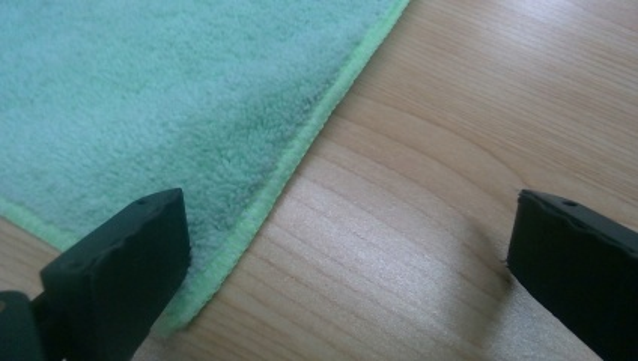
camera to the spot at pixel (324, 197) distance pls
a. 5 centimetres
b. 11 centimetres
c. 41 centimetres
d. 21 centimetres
b. 11 centimetres

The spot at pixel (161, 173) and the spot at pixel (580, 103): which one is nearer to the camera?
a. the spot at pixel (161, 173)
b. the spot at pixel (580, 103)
a. the spot at pixel (161, 173)

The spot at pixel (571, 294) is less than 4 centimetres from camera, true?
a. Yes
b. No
b. No

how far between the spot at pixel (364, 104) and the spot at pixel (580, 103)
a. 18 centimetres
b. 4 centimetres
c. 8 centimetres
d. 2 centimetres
c. 8 centimetres

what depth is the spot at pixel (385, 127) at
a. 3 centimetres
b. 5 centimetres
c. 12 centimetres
c. 12 centimetres

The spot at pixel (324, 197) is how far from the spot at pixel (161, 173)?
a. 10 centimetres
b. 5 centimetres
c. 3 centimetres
b. 5 centimetres

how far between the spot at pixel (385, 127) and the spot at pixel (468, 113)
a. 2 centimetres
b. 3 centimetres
b. 3 centimetres

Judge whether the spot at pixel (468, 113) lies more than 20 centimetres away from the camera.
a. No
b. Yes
a. No

